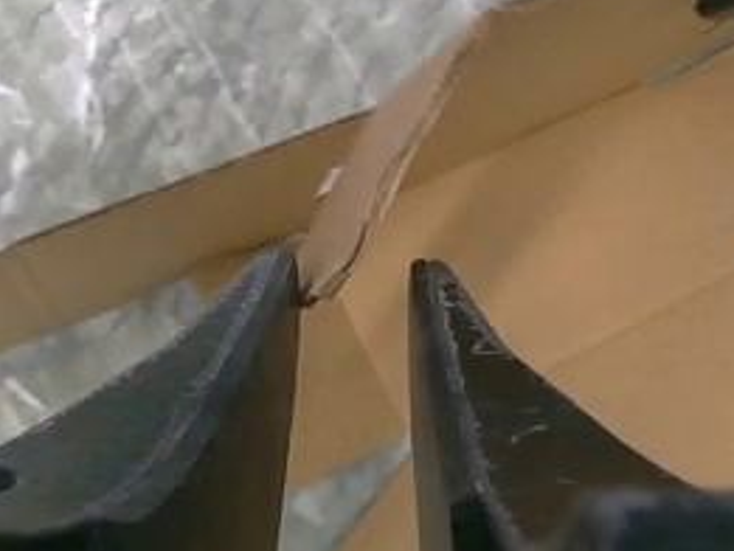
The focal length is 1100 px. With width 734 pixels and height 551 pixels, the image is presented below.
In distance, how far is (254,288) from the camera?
13.1 cm

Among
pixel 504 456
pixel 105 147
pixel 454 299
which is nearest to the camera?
pixel 504 456

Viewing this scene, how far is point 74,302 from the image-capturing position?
10.04 inches

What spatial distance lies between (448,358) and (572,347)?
18.4 centimetres

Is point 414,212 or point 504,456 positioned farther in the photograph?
point 414,212

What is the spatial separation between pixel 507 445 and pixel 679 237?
0.733ft

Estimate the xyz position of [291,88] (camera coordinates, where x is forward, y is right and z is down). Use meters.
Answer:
(0.297, -0.021, -0.051)

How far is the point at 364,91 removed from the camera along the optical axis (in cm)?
29.9

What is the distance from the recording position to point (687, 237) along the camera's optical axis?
0.30 m

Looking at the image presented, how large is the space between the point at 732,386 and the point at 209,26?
16.9cm

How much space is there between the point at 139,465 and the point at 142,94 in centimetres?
22.4

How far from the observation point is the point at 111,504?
71 millimetres

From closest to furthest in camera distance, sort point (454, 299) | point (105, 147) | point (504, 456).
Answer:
point (504, 456)
point (454, 299)
point (105, 147)

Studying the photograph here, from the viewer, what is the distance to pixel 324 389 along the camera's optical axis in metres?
0.28

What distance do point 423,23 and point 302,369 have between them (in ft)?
0.34

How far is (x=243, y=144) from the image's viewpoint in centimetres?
29.2

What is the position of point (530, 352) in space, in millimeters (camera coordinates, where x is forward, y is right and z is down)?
(283, 42, 19)

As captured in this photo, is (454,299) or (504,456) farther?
(454,299)

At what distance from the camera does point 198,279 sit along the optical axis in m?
0.28

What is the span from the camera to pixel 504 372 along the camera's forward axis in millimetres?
103

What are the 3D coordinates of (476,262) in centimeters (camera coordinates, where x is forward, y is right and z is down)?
(28.8, 2.9, -0.4)

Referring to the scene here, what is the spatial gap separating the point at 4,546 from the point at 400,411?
0.765 ft
